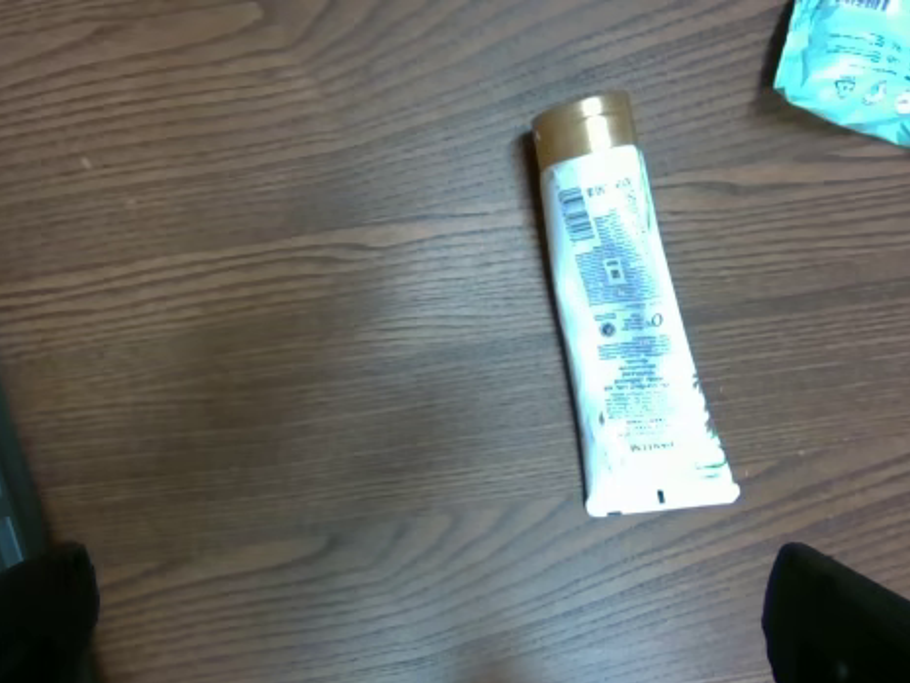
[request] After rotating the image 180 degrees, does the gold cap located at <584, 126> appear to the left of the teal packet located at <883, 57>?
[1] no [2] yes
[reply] 1
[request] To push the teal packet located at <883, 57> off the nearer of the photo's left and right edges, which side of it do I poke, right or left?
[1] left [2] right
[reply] 1
